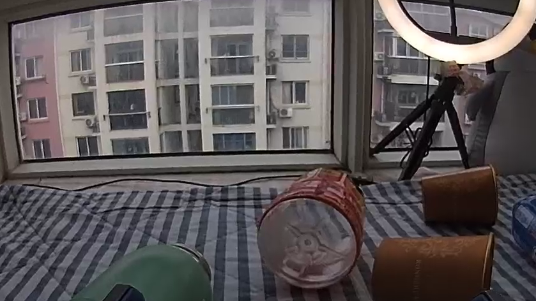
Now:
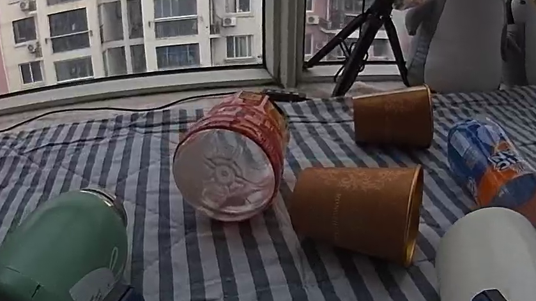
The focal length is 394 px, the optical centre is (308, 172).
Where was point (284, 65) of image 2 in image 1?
[352, 150]
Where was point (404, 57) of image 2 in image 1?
[465, 142]
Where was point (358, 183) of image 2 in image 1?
[436, 250]
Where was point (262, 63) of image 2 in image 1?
[329, 148]
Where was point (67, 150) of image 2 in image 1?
[142, 214]
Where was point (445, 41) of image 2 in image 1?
[504, 124]
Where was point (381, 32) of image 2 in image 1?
[443, 119]
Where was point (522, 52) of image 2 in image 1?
out of view
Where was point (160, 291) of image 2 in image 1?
out of view
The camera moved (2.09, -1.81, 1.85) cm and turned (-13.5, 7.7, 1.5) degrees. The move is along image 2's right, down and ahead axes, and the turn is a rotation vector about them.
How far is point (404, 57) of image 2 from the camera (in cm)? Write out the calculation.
In image 1: (465, 142)
Lens distortion: too large to triangulate
Estimated depth ≈ 65.0 cm
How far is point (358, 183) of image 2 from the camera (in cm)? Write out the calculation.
In image 1: (436, 250)
Lens distortion: too large to triangulate
Estimated depth ≈ 25.4 cm
